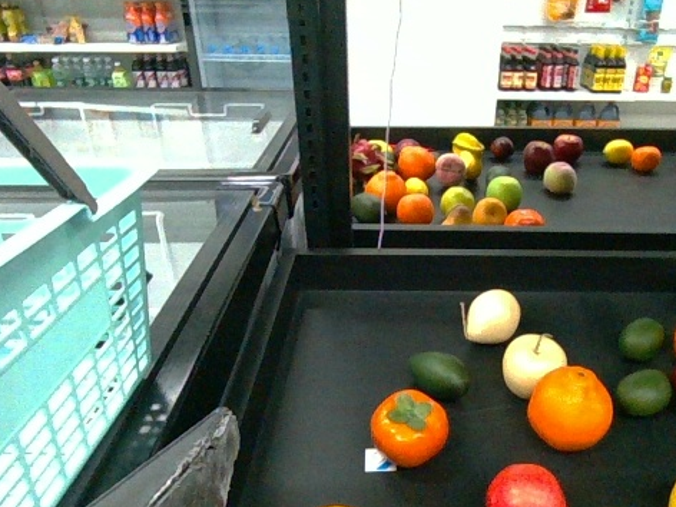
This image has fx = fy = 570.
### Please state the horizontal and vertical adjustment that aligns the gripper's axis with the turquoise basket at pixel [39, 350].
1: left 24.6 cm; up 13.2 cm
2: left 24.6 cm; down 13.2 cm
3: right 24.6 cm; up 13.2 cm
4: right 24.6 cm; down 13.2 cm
2: left 24.6 cm; down 13.2 cm

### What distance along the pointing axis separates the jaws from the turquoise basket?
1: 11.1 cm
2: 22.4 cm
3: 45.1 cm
2: 22.4 cm

